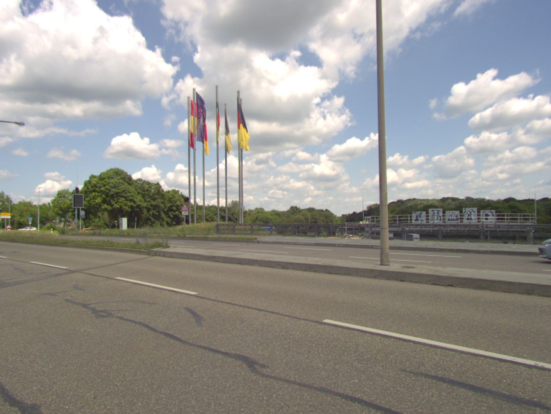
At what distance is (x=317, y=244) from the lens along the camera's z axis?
23.8 m

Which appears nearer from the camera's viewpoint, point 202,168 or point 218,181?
point 218,181

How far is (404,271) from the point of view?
8.13 metres

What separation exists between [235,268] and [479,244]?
16.0 meters

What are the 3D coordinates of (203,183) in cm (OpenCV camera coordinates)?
(-1133, -350, 5876)

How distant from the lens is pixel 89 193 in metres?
69.4

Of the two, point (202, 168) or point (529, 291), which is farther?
point (202, 168)

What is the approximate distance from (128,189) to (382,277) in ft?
233

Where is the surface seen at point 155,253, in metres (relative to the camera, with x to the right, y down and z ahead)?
(-4.51, 1.71, 13.94)

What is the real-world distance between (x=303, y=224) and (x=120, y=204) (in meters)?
49.6

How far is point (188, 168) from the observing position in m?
55.6

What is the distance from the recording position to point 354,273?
880 centimetres

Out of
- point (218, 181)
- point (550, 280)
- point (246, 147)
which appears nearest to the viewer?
point (550, 280)

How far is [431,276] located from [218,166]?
151 ft

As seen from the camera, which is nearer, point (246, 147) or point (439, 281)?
point (439, 281)

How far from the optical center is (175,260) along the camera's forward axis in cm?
1229

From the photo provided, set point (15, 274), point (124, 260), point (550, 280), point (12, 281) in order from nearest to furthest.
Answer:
point (550, 280), point (12, 281), point (15, 274), point (124, 260)

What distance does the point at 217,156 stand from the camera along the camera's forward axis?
170ft

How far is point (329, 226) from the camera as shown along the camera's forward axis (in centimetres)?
2860

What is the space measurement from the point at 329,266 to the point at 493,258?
820 cm

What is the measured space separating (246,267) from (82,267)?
16.3 feet

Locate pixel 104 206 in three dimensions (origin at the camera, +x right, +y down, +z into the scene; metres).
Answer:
(-32.05, -0.09, 69.50)

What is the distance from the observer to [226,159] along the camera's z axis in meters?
59.7
